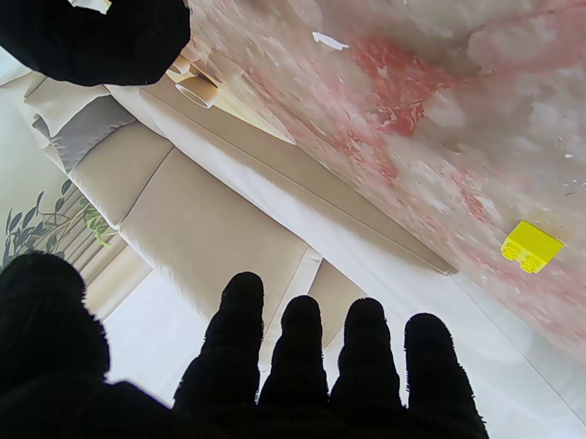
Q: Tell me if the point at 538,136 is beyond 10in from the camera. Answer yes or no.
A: no
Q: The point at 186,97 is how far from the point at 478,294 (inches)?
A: about 26.1in
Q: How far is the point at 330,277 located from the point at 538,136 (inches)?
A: about 15.9in
